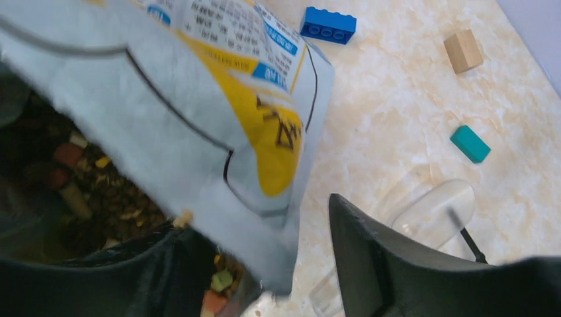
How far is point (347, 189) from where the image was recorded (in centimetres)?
35.7

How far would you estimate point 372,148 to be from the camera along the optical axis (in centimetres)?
36.8

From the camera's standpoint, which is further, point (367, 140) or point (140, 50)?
point (367, 140)

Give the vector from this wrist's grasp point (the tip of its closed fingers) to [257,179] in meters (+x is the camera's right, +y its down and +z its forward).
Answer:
(-0.006, -0.013, -0.033)

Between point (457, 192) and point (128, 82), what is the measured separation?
404mm

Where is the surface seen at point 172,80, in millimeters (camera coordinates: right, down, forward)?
(-34, -25, 90)

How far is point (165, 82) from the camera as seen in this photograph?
3.50 inches

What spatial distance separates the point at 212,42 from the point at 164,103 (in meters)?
0.05

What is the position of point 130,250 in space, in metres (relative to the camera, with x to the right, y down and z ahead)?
(-0.042, 0.025, 0.079)

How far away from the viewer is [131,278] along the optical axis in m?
0.06

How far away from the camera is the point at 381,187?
0.36 metres

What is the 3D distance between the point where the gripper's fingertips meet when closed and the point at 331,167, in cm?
21.9

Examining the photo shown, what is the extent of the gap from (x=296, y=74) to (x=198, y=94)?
0.324ft

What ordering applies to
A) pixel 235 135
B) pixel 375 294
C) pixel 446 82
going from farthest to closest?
pixel 446 82
pixel 235 135
pixel 375 294

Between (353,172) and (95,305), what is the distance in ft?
1.09

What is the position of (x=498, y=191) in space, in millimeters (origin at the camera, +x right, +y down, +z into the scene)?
(301, 43, 391)

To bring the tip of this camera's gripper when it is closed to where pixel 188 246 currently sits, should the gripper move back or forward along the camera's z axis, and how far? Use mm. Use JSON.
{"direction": "back", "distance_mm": 49}

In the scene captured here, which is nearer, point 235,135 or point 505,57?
point 235,135

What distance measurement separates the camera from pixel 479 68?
407 mm

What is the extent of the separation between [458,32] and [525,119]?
0.17 m

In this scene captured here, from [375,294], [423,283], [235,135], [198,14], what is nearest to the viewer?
[423,283]

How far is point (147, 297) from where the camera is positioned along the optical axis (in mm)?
69

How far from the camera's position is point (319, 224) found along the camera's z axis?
1.138 feet

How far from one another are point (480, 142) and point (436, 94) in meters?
0.09

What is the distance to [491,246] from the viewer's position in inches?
14.99

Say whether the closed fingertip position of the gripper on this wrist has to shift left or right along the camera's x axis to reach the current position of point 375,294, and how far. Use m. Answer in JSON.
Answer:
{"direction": "right", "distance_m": 0.031}

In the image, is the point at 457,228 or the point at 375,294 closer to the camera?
the point at 375,294
